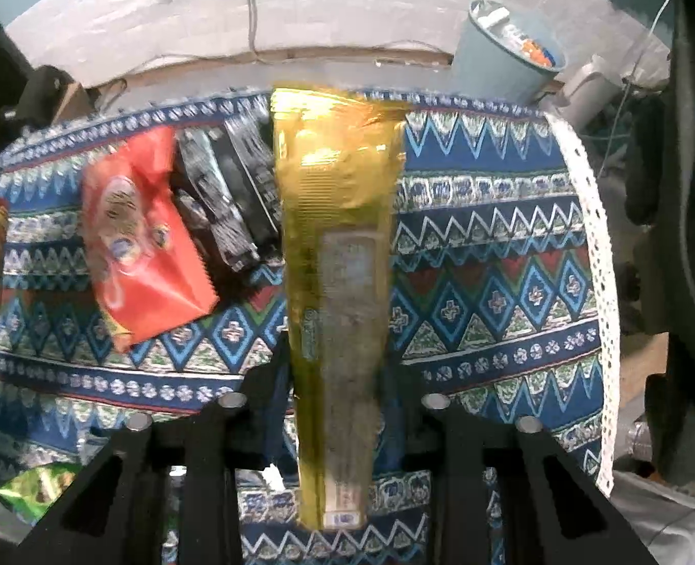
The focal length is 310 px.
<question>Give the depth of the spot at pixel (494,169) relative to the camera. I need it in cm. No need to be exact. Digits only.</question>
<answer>22</answer>
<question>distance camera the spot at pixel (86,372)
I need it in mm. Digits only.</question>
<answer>169</answer>
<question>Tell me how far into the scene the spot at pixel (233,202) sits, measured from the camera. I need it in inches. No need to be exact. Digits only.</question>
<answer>6</answer>
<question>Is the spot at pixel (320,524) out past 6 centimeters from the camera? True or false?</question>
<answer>true</answer>
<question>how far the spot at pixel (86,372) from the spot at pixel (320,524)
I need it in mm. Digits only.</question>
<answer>197</answer>
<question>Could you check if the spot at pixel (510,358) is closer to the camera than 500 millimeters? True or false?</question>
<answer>true</answer>
